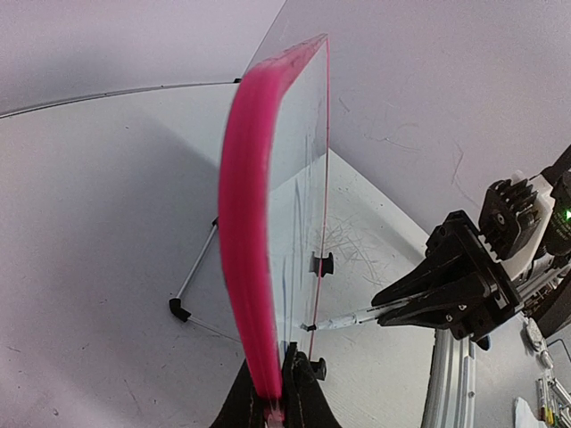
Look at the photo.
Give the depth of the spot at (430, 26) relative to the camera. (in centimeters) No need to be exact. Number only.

58

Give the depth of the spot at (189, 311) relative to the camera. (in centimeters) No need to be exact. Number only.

28

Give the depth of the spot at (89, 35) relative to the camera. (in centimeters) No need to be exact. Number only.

37

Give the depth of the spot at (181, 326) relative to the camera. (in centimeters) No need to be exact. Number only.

27

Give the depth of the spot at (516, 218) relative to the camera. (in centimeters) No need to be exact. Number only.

13

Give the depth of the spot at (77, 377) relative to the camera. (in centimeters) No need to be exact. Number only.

18

